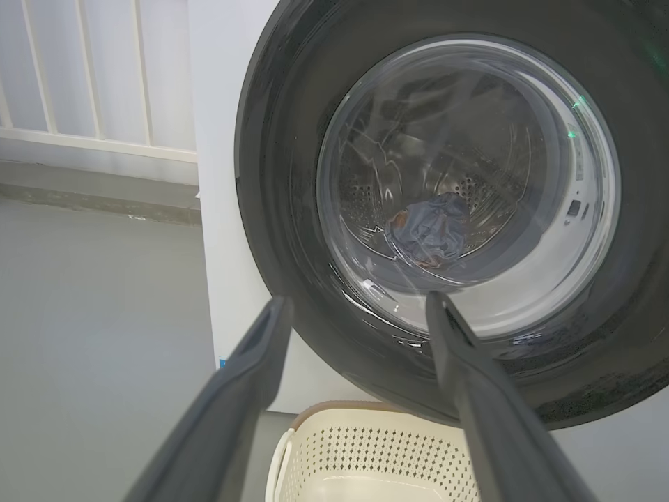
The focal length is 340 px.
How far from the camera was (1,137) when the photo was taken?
3.788ft

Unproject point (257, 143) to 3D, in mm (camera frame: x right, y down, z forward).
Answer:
(-78, -111, 357)

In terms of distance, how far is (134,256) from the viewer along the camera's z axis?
103.5 cm

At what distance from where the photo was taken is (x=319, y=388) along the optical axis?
0.560 meters

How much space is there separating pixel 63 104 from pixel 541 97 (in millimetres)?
1321

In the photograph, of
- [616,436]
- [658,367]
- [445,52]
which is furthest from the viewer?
[616,436]

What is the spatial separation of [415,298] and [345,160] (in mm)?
207

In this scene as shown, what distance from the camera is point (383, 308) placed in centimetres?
42.7

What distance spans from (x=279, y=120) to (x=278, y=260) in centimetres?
16.1

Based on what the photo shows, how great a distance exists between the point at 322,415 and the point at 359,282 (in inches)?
7.82

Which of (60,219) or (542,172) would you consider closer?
(542,172)

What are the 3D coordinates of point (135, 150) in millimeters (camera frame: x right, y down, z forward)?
(-630, -321, 1129)

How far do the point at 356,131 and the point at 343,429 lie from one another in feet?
1.350

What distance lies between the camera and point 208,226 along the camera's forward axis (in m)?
0.443

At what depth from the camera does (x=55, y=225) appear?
3.804ft

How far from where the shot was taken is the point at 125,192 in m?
1.207

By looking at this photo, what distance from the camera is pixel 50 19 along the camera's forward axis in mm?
964

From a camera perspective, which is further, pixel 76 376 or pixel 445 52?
pixel 76 376

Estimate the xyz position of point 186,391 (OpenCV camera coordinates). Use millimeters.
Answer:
(-265, 253, 645)

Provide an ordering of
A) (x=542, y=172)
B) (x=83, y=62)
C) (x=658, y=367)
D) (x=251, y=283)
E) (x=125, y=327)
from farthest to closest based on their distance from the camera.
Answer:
(x=83, y=62), (x=125, y=327), (x=251, y=283), (x=542, y=172), (x=658, y=367)

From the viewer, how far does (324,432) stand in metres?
0.494

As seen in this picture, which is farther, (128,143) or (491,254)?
(128,143)

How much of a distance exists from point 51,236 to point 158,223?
0.294m
